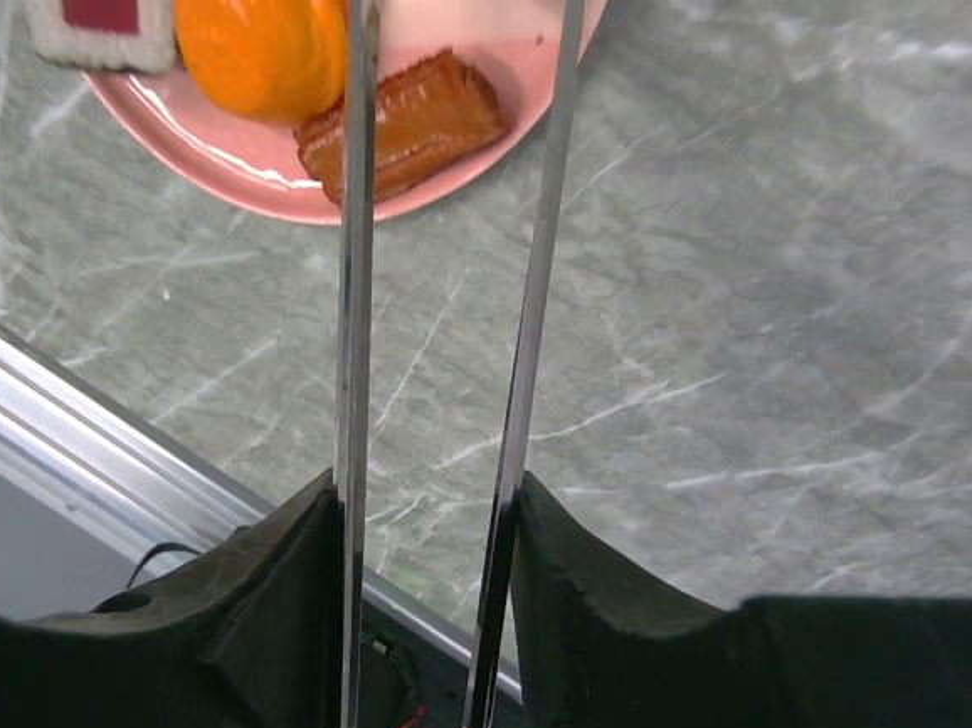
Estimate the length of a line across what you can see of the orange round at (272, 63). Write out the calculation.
True size ≈ 5.2 cm
Endpoints: (184, 63), (345, 63)
Apparent size = 345 − 184 = 161 px
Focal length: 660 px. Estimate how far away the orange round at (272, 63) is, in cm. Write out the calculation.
Depth = focal length × true size / apparent size = 660 × 5.2 / 161 = 21.3 cm
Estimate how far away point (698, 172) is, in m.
0.229
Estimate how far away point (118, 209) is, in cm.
28.6
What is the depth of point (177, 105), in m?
0.251
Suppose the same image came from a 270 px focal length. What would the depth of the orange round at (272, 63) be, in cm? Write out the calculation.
Depth = focal length × true size / apparent size = 270 × 5.2 / 161 = 8.7 cm
